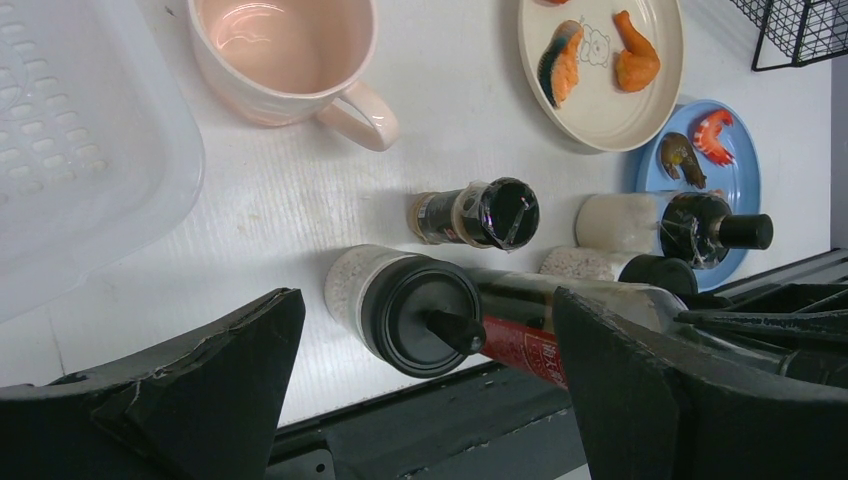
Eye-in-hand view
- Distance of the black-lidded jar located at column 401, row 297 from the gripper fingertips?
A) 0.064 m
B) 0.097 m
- A
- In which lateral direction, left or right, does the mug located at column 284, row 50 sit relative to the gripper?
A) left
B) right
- A
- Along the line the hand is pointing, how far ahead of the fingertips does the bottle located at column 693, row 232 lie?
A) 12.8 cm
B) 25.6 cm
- A
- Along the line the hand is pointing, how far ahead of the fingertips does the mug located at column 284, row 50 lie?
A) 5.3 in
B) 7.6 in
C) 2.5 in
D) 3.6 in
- B
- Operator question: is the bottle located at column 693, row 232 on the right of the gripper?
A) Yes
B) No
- A
